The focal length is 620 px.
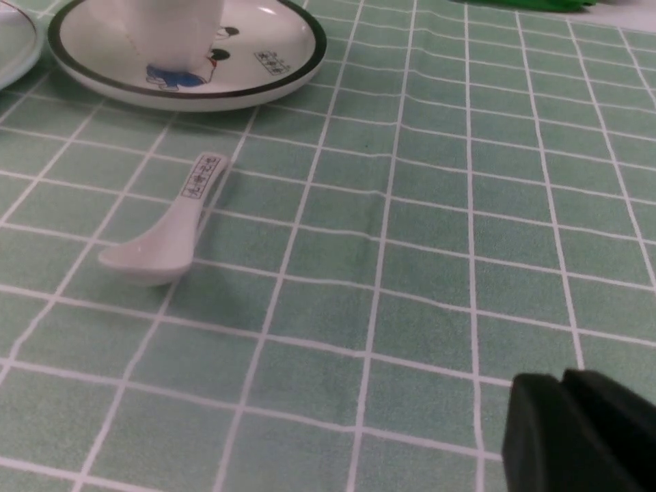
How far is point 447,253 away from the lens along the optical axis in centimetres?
33.2

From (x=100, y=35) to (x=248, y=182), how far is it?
7.43 inches

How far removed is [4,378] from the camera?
252 mm

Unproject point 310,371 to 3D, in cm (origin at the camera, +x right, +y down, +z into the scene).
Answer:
(-0.8, 5.4, 26.8)

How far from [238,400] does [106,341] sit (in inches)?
2.55

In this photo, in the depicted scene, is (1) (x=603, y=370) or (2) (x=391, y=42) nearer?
(1) (x=603, y=370)

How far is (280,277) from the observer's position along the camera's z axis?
308mm

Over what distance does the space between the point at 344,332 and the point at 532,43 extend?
369 mm

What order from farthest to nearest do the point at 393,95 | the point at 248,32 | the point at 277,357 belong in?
the point at 248,32
the point at 393,95
the point at 277,357

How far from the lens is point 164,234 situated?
0.31 meters

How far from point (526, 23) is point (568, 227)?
287mm

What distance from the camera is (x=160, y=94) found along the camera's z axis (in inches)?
14.92

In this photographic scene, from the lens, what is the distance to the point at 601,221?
36.5cm

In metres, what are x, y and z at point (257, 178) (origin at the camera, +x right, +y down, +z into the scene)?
(-0.041, -0.040, 0.365)

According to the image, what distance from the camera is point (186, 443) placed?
0.783ft

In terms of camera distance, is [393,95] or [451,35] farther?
[451,35]

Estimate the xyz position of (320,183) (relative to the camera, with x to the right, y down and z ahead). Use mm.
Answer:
(-5, -37, 368)

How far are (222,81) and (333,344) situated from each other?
0.23 m

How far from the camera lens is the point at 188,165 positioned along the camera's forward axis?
368 mm

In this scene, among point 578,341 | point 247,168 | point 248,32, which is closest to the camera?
point 578,341

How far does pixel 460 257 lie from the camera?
1.087 feet

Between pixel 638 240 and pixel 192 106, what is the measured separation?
0.901 feet

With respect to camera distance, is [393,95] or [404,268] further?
[393,95]
